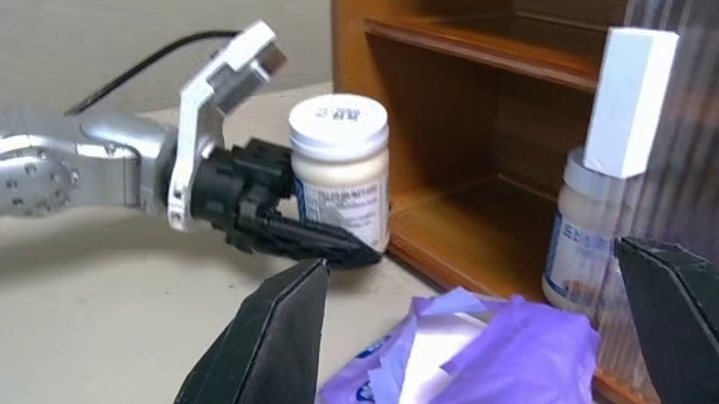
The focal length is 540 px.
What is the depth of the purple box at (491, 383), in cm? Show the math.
Actual size ≈ 9.6 cm
Edge pixels: (346, 365), (590, 396)
Size in the image = √((590 - 346)² + (396 - 365)²) = 246 px
Distance = focal length × actual size / size in the image = 540 × 9.6 / 246 = 21.1 cm
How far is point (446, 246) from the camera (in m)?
0.368
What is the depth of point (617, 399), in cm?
26.8
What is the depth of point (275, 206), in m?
0.311
